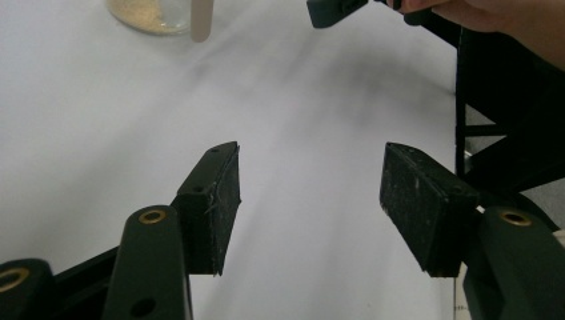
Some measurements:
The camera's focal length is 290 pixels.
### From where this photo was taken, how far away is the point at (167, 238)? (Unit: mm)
62

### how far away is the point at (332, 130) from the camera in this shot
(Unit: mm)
264

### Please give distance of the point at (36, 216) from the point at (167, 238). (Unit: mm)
146

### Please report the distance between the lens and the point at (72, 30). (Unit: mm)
221

